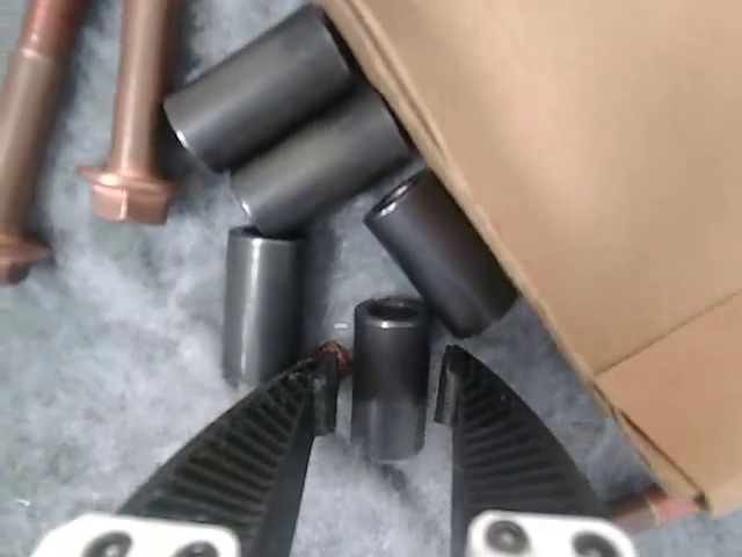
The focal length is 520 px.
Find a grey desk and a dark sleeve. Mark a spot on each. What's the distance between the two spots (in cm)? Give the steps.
Grey desk: pixel (70, 384), depth ~ 12.8 cm
Dark sleeve: pixel (391, 376), depth ~ 11.4 cm
Gap across the image ~ 7.8 cm
Depth gap = 12.8 - 11.4 = 1.4 cm
Straight-line distance = sqrt(gap across the image**2 + depth gap**2) = sqrt(7.8**2 + 1.4**2) = 7.9 cm
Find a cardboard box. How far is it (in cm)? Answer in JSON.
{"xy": [557, 174], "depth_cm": 12.2}
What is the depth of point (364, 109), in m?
0.105
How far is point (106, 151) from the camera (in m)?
0.116
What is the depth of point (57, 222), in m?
0.118
